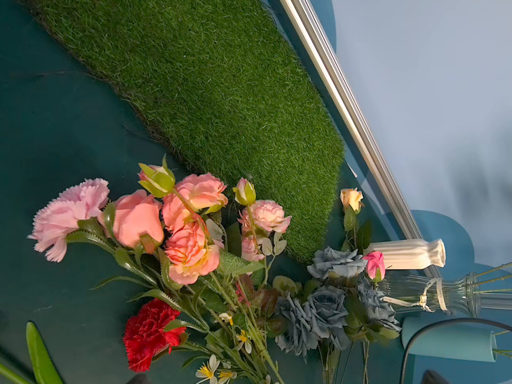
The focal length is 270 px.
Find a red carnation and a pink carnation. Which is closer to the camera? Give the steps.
Red carnation: pixel (145, 338), depth ≈ 24.2 cm
Pink carnation: pixel (81, 201), depth ≈ 21.9 cm
Comparison: 21.9 < 24.2
Closer to the camera: pink carnation
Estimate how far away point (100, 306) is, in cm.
26.1
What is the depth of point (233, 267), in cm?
29.5
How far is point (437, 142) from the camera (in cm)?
53.6
